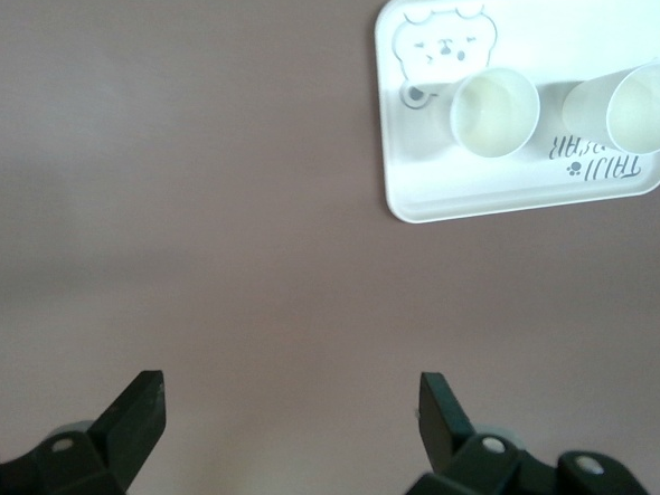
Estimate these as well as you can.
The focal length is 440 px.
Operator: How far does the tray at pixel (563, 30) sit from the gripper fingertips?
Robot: 44.4cm
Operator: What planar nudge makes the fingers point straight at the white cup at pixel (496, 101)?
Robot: 19.0cm to the right, 17.0cm up
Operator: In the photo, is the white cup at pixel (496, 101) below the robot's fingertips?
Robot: no
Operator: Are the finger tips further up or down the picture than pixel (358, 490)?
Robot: up
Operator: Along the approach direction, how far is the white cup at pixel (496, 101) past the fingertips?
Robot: 29.0cm
